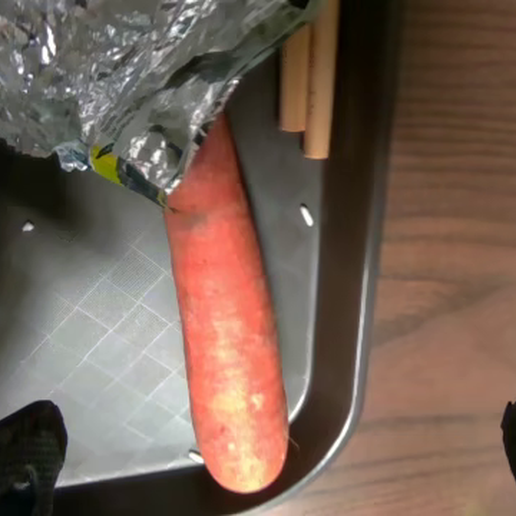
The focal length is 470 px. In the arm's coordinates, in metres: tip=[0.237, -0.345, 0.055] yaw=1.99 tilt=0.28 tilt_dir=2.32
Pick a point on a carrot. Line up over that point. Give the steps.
Carrot: pixel (240, 410)
Where the gripper would land: (249, 342)
Gap right in the picture: about -0.004 m
Gap up in the picture: about -0.020 m
Picture right, in the arm's axes = (cos(yaw), sin(yaw)) = (cos(1.99), sin(1.99)) = (-0.407, 0.913)
Picture up, in the arm's axes = (-sin(yaw), cos(yaw)) = (-0.913, -0.407)
Move = gap right * picture right + gap up * picture up = -0.004 * (-0.407, 0.913) + (-0.020) * (-0.913, -0.407) = (0.020, 0.004) m
New position = tip + move = (0.237, -0.345) + (0.020, 0.004) = (0.257, -0.341) m
Distance to move = sqrt(0.020^2 + 0.004^2) = 0.02040 m
Lined up before the move (within 0.02 m)? 0.02040 >= 0.02, so no
